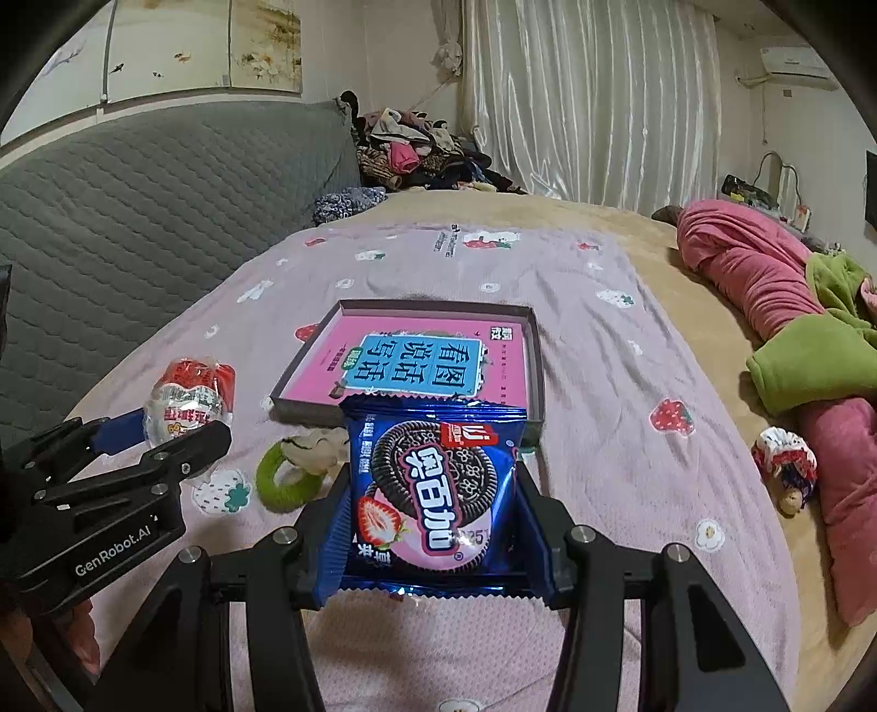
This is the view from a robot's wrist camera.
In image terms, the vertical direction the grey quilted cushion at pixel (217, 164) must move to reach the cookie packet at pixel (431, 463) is down.
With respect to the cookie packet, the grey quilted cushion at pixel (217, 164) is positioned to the left in the frame.
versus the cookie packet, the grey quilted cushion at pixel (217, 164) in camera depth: farther
